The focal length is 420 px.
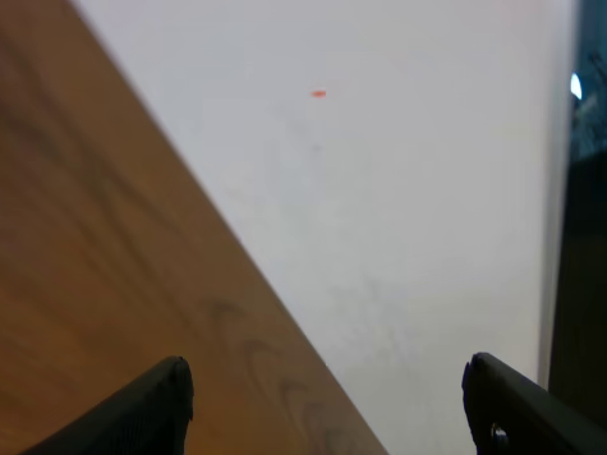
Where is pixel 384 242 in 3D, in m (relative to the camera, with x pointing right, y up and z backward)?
(0.097, -0.018, -0.494)

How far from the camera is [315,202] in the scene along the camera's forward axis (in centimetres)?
46.6

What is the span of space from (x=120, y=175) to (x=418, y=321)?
0.441m

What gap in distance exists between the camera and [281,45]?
0.347 meters

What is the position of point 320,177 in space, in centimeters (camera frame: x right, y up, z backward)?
(1.8, 5.3, -44.0)

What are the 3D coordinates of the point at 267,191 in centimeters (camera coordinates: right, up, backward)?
(-3.9, 4.1, -46.7)

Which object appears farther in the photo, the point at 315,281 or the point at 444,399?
the point at 444,399

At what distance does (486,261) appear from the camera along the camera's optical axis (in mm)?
489

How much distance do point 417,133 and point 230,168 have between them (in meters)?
0.198

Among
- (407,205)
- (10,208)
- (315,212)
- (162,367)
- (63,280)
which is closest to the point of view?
(162,367)

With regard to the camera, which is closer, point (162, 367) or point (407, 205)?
point (162, 367)

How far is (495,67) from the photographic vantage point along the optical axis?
0.328 meters

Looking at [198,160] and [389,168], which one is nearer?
[389,168]

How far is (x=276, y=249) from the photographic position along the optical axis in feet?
1.758

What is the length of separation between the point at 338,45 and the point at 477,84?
122mm

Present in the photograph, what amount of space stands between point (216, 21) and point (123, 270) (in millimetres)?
222

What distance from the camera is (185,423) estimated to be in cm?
9.5

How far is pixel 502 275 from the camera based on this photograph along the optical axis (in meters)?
0.503

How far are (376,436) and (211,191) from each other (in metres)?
0.781

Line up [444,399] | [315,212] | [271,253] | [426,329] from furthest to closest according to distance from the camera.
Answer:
[444,399] → [426,329] → [271,253] → [315,212]

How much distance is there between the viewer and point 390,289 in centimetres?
55.7

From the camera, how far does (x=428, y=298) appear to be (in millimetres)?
558

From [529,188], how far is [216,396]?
396 mm
